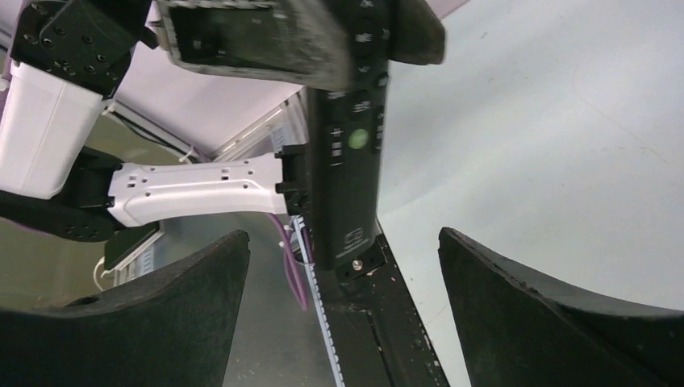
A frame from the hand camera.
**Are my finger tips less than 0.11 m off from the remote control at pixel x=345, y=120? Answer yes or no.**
yes

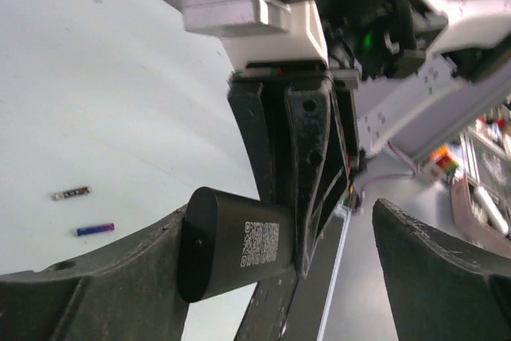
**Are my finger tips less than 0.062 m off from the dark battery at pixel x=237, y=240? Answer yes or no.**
yes

